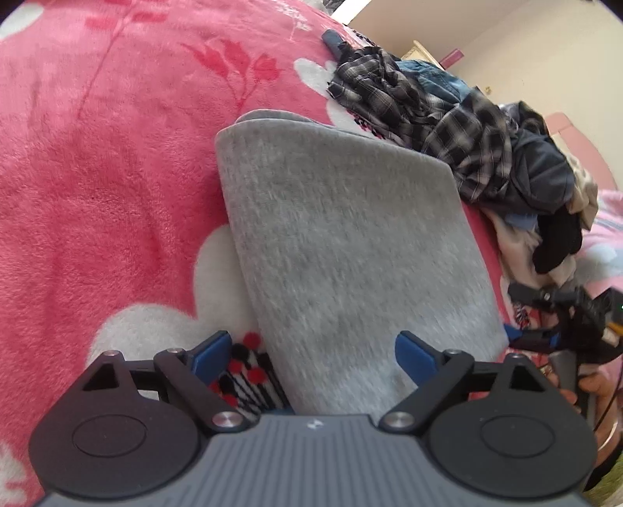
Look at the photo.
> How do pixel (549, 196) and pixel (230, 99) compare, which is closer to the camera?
It looks like pixel (230, 99) is nearer.
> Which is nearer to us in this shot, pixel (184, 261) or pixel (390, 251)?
Pixel (184, 261).
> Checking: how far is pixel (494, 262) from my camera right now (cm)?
About 48.3 centimetres.
